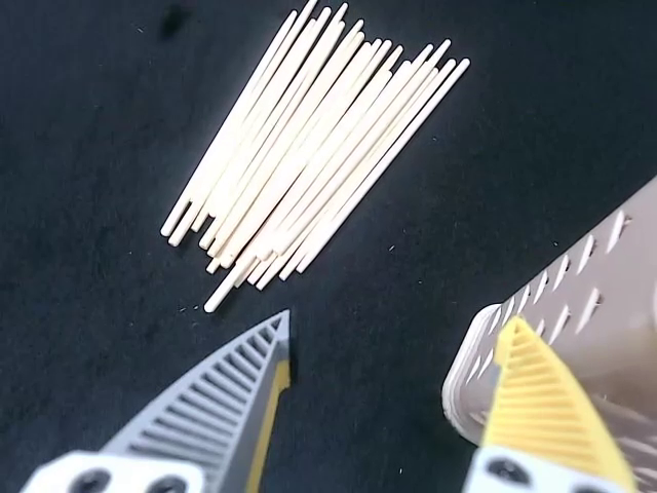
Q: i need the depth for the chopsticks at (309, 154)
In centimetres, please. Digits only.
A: 28.5
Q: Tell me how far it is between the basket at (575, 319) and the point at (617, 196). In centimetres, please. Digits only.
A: 19.2
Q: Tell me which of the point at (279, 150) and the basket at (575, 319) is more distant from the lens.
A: point at (279, 150)
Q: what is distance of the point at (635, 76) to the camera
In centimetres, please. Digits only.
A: 31.0
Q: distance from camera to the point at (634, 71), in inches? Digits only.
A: 12.3
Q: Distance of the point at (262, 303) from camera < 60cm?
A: yes
